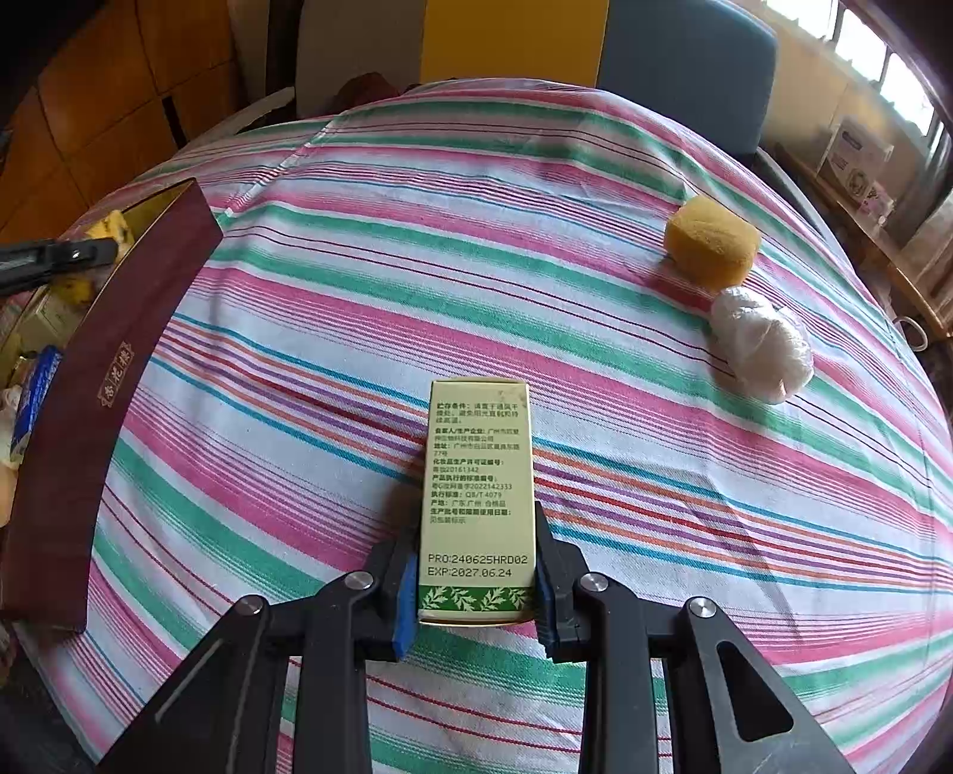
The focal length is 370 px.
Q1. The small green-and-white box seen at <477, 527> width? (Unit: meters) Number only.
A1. 0.030

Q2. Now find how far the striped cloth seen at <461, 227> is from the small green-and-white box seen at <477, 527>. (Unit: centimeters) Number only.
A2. 17.5

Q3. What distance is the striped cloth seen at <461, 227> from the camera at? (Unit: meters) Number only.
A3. 0.196

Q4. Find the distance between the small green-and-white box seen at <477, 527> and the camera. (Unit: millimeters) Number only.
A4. 93

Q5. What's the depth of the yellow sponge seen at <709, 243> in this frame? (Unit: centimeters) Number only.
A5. 16.2

